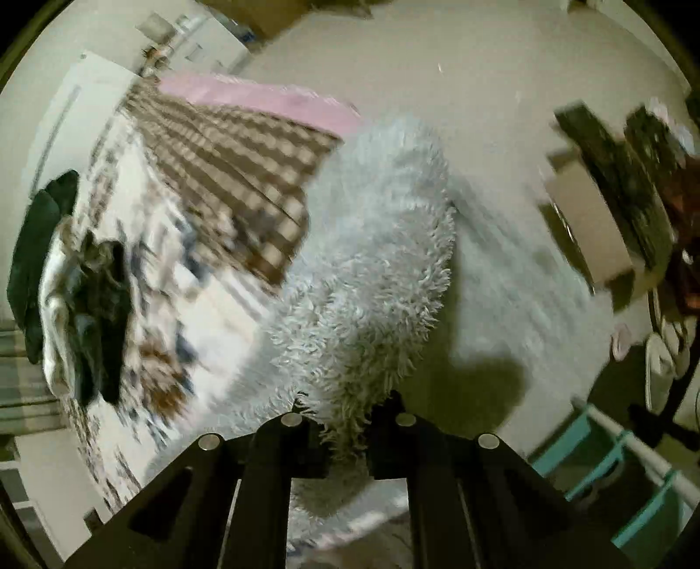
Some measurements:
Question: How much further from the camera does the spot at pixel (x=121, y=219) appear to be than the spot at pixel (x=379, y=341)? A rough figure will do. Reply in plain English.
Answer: Subtracting the depth of the spot at pixel (x=379, y=341) from that of the spot at pixel (x=121, y=219) gives 120 millimeters.

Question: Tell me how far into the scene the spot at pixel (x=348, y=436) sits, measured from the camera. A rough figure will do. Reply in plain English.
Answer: From the lens, the spot at pixel (x=348, y=436) is about 73 millimeters away.

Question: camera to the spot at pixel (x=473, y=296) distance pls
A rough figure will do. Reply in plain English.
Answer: The z-distance from the camera to the spot at pixel (x=473, y=296) is 101 millimeters.

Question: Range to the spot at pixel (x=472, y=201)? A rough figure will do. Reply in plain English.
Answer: The scene depth at the spot at pixel (x=472, y=201) is 99 millimeters.

